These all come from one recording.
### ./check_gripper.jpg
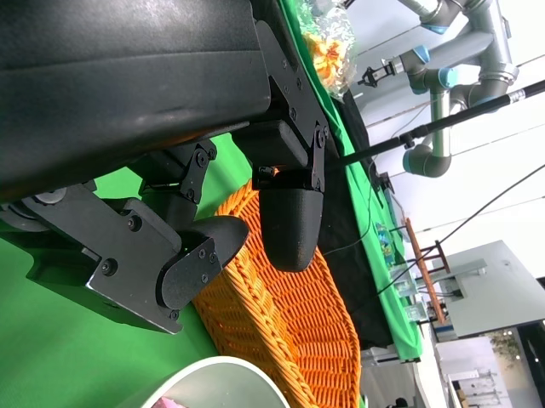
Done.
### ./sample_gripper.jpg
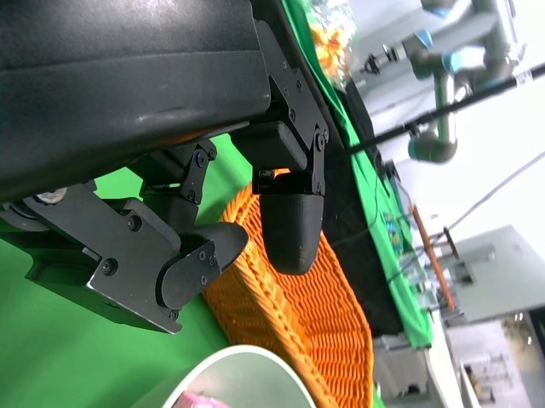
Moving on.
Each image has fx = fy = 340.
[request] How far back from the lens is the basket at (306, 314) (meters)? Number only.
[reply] 0.46
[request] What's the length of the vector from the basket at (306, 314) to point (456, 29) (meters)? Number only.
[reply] 1.47
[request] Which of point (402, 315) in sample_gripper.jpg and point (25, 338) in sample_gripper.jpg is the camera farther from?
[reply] point (402, 315) in sample_gripper.jpg
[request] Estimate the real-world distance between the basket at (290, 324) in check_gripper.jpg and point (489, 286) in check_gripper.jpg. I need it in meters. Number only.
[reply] 1.25
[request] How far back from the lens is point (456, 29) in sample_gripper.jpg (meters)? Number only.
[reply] 1.39
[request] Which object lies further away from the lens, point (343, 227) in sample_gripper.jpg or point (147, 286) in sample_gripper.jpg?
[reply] point (343, 227) in sample_gripper.jpg
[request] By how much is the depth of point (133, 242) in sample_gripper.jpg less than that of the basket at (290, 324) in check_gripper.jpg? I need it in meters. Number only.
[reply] 0.37
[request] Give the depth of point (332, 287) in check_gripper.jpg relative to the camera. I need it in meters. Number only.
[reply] 0.46
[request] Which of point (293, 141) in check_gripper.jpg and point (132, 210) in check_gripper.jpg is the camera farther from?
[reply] point (293, 141) in check_gripper.jpg
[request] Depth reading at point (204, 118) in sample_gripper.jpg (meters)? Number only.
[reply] 0.07
